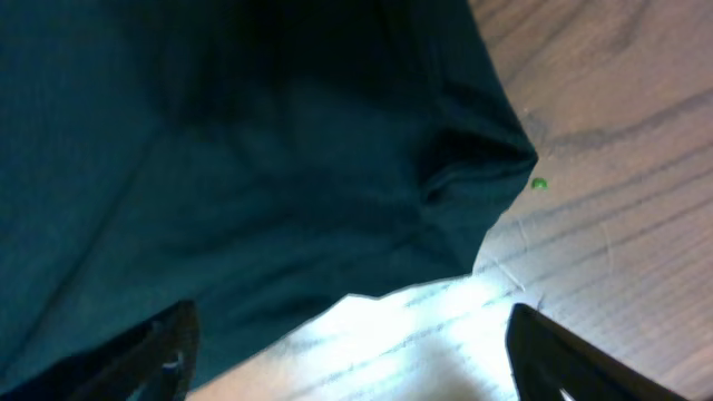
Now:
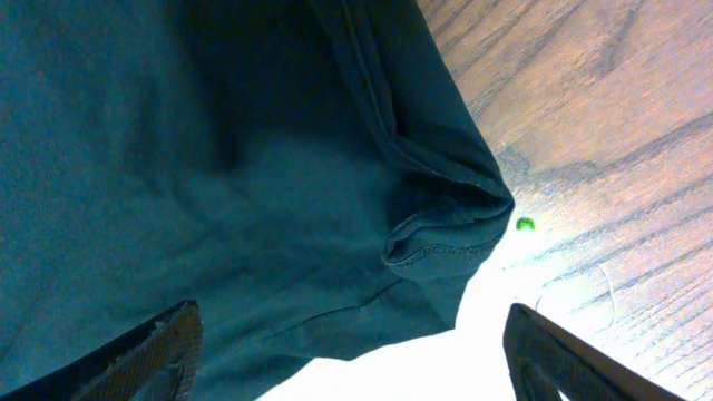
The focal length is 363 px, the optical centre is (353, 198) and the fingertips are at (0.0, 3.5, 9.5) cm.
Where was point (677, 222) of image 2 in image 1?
[671, 187]
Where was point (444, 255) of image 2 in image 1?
[471, 205]
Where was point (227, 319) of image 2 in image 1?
[269, 260]
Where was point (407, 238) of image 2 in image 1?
[441, 189]
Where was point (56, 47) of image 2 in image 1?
out of view
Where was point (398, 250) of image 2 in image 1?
[432, 199]
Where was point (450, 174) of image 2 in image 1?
[485, 131]
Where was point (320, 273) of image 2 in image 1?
[357, 220]
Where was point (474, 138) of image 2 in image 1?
[503, 102]
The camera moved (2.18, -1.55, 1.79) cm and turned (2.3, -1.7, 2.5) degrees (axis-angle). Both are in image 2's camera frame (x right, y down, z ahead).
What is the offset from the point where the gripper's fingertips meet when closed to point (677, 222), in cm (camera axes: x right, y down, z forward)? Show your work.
In image 1: (671, 187)
Lens distortion: small
Corrected for the turn = (671, 187) rotated by (-2.3, 1.7, -2.5) degrees = (690, 187)
Parallax in y = 187 − 222 = -35 px
Pixels from centre = 187 − 198 = -11 px
Depth = (focal length × move down − pixels from centre × move ahead) ÷ parallax = (363 × (-1.55) − (-11) × 1.79) ÷ (-35) = (-562.65 − (-19.69)) ÷ (-35) = -542.96 ÷ (-35) = 15.5 cm
Right of the camera ≈ 14.1 cm
Down from the camera ≈ 1.0 cm
Offset = (right, down, depth) − fingertips = (14.1, 1.0, 15.5) − (0.0, 3.5, 9.5) = (14.1, -2.5, 6.0) cm
Would closing now pinch that exact spot? no
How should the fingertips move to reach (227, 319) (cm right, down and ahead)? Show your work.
In image 1: (269, 260)
Lens distortion: small
Corrected for the turn = (269, 260) rotated by (-2.3, 1.7, -2.5) degrees = (283, 278)
Parallax in x = 283 − 227 = 56 px
Pixels from centre = 283 − 353 = -70 px
Depth = (focal length × move right − pixels from centre × move ahead) ÷ parallax = (363 × 2.18 − (-70) × 1.79) ÷ 56 = (791.34 − (-125.3)) ÷ 56 = 916.64 ÷ 56 = 16.4 cm
Right of the camera = (x − centre x) × depth ÷ focal length = (227 − 353) × 16.4 ÷ 363 = -5.7 cm
Down from the camera = (y − centre y) × depth ÷ focal length = (319 − 198) × 16.4 ÷ 363 = 5.5 cm
Offset = (right, down, depth) − fingertips = (-5.7, 5.5, 16.4) − (0.0, 3.5, 9.5) = (-5.7, 2.0, 6.9) cm
Would closing now pinch that exact spot? no
